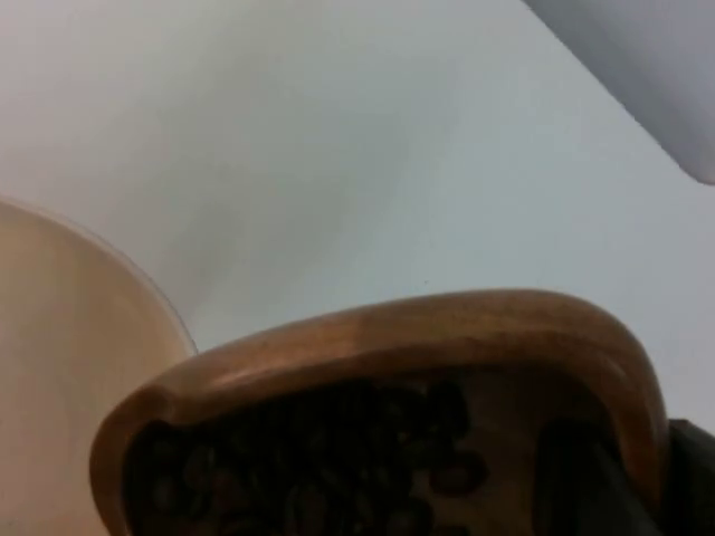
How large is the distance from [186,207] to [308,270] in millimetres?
76

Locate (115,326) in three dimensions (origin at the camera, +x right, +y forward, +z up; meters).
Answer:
(-0.122, 0.348, -0.020)

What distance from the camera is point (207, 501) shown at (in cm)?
12.7

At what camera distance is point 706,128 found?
50.8cm

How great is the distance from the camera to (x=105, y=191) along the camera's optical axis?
354 mm

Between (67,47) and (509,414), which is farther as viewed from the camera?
(67,47)

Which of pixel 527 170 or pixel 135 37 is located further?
pixel 527 170

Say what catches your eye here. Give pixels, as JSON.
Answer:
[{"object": "cup", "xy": [425, 336]}]

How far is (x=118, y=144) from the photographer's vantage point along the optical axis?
0.360 m

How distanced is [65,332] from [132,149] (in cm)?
10.1

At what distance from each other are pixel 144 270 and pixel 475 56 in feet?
0.834

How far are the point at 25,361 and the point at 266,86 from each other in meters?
0.196

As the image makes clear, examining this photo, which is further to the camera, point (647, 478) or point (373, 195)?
point (373, 195)

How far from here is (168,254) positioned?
14.24 inches

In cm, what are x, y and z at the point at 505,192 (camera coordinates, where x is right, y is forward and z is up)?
(9.7, 44.6, 6.2)

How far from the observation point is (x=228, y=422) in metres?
0.124

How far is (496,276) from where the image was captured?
17.15 inches

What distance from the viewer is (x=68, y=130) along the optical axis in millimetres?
352
